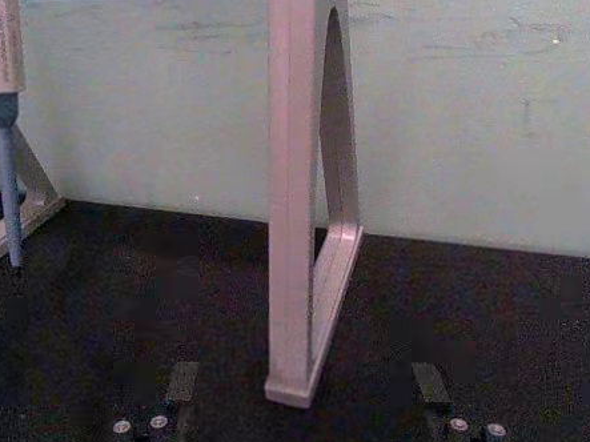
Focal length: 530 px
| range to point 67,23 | 0.409 m |
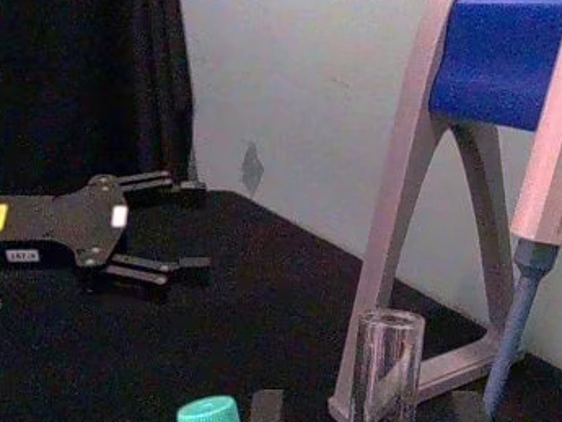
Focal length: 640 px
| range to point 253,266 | 0.689 m |
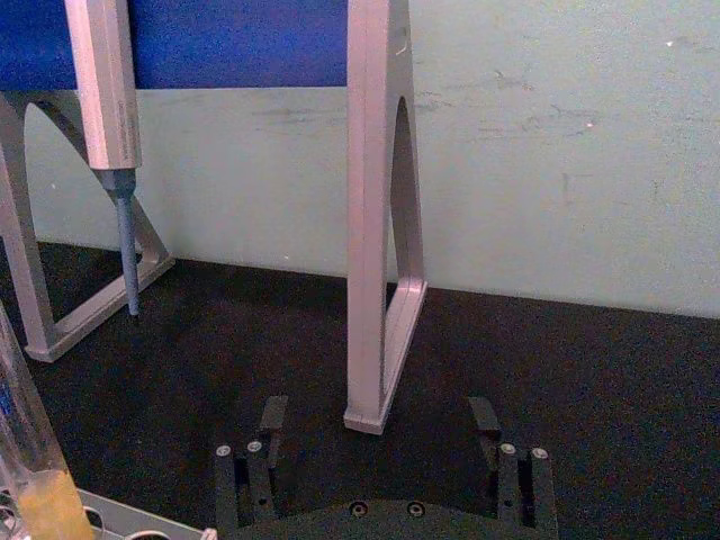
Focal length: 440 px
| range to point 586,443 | 0.269 m |
